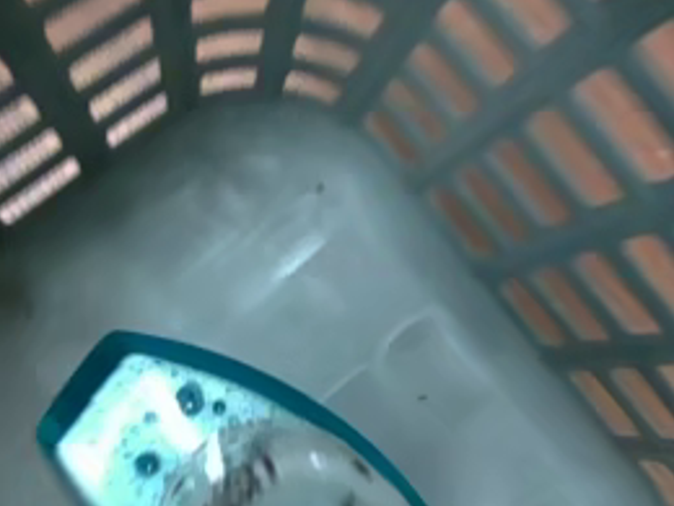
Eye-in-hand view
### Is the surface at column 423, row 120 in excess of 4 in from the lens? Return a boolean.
true

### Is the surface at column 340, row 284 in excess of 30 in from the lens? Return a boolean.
false

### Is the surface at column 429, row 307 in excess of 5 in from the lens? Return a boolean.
true

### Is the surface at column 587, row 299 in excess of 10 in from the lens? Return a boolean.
false

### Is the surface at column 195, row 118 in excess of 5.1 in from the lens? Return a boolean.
true

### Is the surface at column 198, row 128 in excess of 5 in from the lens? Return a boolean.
true

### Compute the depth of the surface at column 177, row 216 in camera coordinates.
approx. 10.4 in

